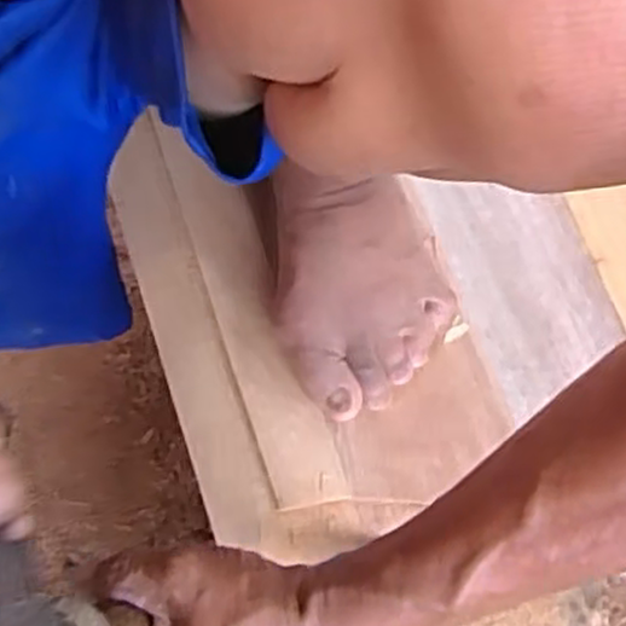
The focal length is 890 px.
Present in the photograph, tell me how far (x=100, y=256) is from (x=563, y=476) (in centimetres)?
39.4

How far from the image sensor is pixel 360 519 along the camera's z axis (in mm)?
539

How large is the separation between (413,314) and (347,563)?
226mm

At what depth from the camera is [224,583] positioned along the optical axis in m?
0.37

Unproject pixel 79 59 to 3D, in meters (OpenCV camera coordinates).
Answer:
(-0.115, -0.123, 0.444)

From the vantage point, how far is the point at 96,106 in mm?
478

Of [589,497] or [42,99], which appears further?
[42,99]

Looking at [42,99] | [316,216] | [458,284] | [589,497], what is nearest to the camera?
[589,497]

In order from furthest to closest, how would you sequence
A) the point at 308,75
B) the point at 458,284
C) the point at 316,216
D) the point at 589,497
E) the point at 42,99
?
1. the point at 458,284
2. the point at 316,216
3. the point at 42,99
4. the point at 589,497
5. the point at 308,75

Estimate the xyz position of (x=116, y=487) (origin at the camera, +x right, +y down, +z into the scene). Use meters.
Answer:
(-0.268, 0.239, 1.190)

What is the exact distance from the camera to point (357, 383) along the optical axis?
1.791 ft

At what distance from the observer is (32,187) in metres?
0.53

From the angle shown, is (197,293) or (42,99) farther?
(197,293)

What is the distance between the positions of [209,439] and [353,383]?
96 mm

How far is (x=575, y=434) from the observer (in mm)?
327

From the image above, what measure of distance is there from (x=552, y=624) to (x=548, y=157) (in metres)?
0.41

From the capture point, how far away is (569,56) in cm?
19.1

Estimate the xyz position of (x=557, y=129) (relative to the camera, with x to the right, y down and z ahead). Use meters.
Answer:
(0.054, -0.040, 0.207)

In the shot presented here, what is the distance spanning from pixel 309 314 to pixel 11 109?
0.20 m

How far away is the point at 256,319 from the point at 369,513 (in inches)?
5.61

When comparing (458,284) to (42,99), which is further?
(458,284)

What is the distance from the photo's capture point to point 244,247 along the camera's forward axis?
594 mm

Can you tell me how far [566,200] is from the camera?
2.043 feet
